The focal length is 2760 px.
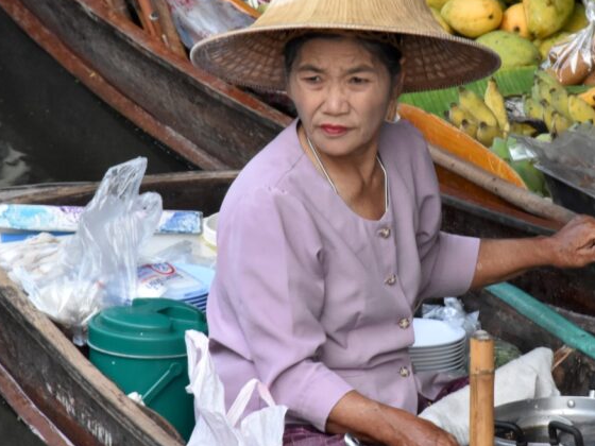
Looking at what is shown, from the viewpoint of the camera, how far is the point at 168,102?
9786 mm

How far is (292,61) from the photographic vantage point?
5287 millimetres

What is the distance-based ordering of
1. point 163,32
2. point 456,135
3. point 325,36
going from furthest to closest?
point 163,32, point 456,135, point 325,36

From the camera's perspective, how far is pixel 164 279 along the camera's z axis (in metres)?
6.75

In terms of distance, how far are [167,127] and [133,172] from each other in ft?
10.4

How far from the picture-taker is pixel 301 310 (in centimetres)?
516

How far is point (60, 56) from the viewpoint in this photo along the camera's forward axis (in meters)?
11.2

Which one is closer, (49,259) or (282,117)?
(49,259)

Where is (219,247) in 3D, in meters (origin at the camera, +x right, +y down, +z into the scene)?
(-0.15, 0.05, 5.40)

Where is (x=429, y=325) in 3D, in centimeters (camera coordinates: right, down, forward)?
(31, 24, 641)

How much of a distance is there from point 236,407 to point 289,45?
709mm

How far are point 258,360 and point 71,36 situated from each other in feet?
19.6

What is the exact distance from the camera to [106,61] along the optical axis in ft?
34.5

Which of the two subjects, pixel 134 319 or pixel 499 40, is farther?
pixel 499 40

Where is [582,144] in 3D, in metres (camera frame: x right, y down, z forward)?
(0.77, -0.21, 7.38)

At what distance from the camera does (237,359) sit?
541 cm

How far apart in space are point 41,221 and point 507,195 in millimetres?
1233

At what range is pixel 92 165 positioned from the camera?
1057 cm

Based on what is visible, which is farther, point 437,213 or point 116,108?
point 116,108

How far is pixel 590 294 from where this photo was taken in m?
7.05

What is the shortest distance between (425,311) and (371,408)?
1.81 meters

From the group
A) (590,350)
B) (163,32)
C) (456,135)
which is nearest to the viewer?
(590,350)

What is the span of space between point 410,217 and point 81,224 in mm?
1221
